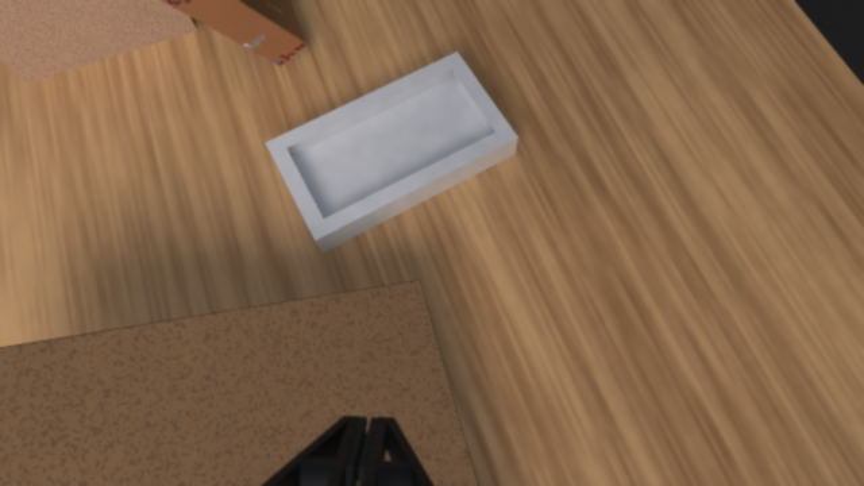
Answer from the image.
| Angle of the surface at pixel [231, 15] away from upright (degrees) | 0 |
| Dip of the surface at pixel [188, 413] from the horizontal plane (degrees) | 20 |
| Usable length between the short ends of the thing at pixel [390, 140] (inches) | 3.5 |
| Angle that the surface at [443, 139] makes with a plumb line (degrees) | 90 |
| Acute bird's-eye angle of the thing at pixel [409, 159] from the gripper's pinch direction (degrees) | 31 |
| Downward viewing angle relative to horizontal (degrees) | 69 |
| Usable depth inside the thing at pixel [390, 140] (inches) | 0.3 |
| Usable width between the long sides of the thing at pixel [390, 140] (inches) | 1.7 |
